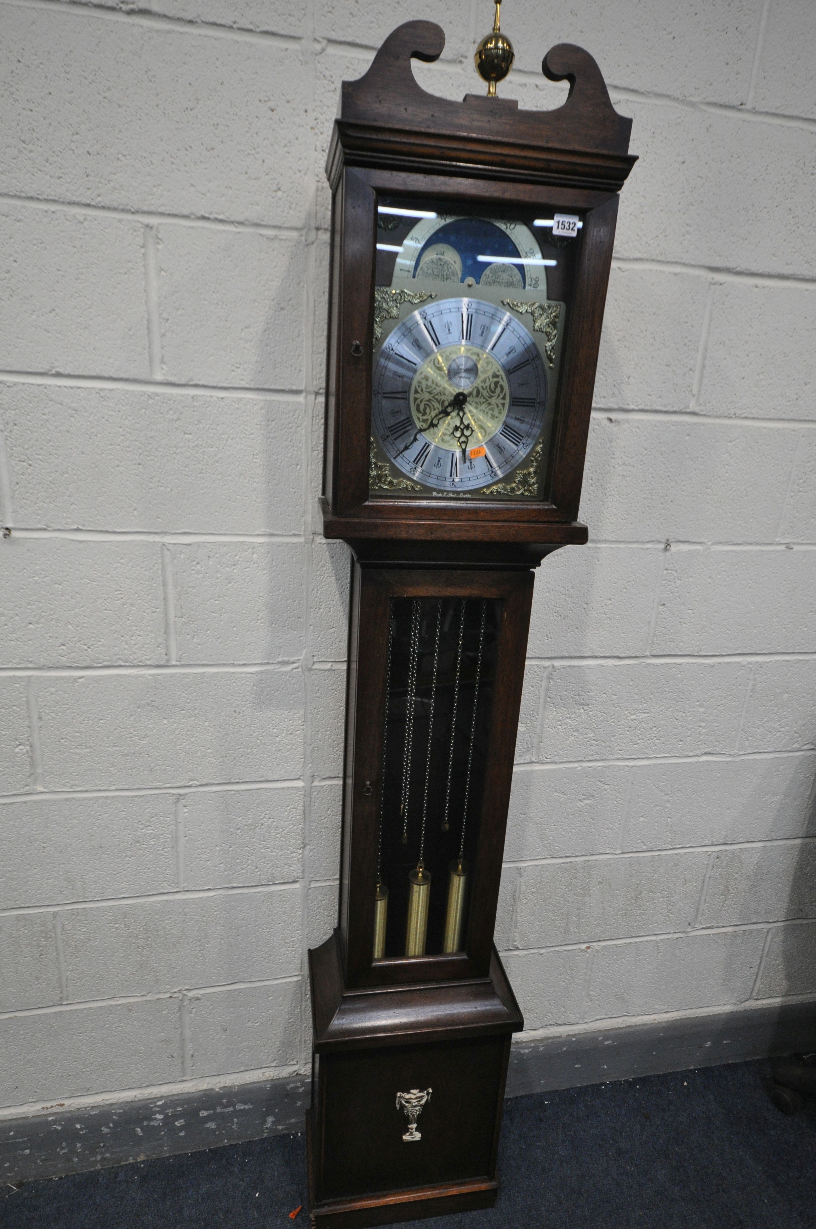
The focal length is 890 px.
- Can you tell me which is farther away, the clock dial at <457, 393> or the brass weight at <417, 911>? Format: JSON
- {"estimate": "brass weight"}
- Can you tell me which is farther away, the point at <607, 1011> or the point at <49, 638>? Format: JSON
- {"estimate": "point at <607, 1011>"}
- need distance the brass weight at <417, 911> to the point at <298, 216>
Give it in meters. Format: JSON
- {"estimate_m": 1.2}
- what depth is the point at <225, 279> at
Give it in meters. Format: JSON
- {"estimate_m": 1.4}
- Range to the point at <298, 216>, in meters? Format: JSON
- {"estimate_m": 1.4}
